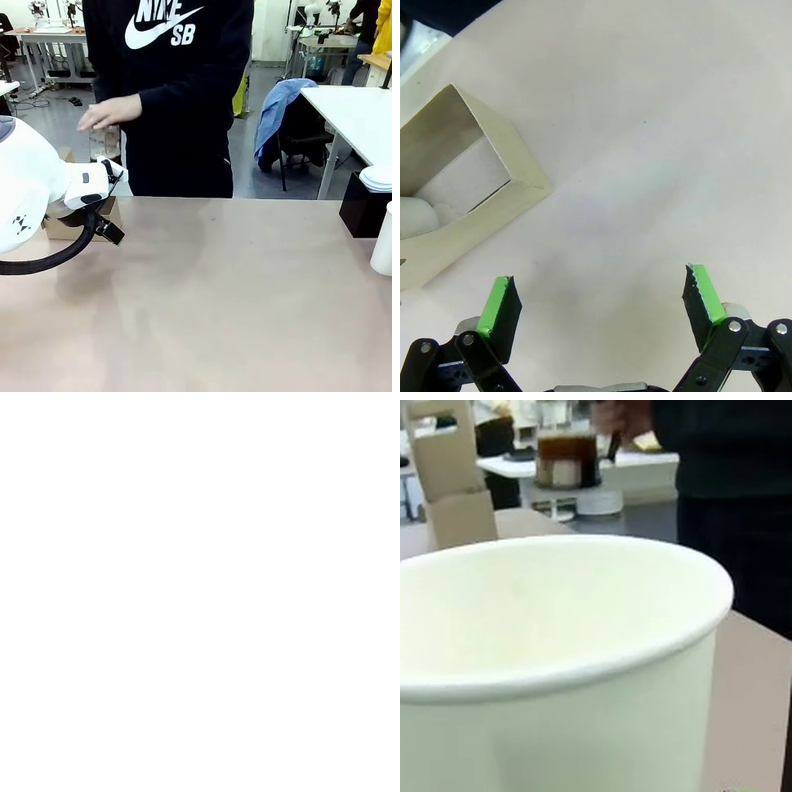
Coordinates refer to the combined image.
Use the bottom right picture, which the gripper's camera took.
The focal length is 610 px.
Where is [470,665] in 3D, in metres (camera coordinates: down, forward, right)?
(0.016, 0.145, -0.030)

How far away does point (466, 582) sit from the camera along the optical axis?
0.14 metres

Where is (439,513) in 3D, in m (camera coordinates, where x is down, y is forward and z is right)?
(-0.107, 0.759, -0.195)

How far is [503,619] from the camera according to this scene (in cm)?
14.7

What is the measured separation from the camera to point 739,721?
37.3cm

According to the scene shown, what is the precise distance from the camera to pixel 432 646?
13.9 cm

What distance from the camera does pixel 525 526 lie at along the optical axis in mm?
982

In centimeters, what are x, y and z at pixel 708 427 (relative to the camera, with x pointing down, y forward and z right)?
(-17.0, 59.9, 11.4)

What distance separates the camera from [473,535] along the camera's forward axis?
0.78 m

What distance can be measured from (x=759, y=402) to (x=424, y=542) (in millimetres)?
591

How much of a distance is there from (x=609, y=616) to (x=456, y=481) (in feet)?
2.44

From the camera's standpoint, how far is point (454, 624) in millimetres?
142

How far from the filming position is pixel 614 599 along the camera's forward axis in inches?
5.56

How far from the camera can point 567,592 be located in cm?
14.6

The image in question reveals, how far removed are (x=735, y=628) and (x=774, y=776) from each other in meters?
0.21
